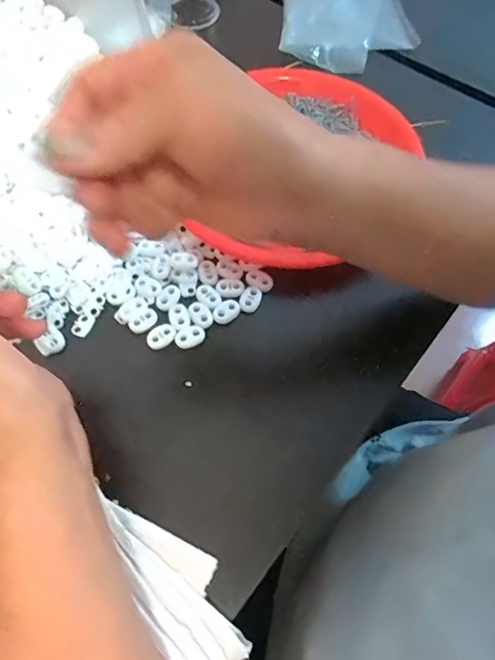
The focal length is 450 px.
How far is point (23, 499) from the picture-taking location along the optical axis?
18.8cm

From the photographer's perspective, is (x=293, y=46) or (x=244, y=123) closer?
(x=244, y=123)

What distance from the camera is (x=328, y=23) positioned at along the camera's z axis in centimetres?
50.9

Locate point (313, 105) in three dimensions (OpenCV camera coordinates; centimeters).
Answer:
(6.5, -22.1, 44.7)

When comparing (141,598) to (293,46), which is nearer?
(141,598)

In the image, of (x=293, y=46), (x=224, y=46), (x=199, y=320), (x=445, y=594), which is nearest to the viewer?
(x=445, y=594)

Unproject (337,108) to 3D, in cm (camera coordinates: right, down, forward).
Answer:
(8.7, -21.5, 44.0)

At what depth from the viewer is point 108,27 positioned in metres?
0.378

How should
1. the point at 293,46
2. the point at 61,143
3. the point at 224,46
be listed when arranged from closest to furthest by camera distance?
1. the point at 61,143
2. the point at 293,46
3. the point at 224,46

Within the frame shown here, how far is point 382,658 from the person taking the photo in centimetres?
21.7

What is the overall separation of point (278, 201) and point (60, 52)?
31.1cm

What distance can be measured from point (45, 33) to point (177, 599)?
17.92 inches

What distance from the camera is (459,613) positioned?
0.204 m

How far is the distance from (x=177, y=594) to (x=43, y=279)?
9.60 inches

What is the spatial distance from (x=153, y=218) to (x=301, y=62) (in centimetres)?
36.4

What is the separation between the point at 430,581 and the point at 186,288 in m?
0.249

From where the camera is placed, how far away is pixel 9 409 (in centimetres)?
19.1

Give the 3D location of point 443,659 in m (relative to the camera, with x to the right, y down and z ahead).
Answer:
(0.085, 0.143, 0.195)

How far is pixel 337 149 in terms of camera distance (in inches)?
8.05

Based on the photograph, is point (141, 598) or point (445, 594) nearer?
point (445, 594)

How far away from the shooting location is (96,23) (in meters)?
0.384

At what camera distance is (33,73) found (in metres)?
0.381

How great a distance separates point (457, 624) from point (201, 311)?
9.57 inches
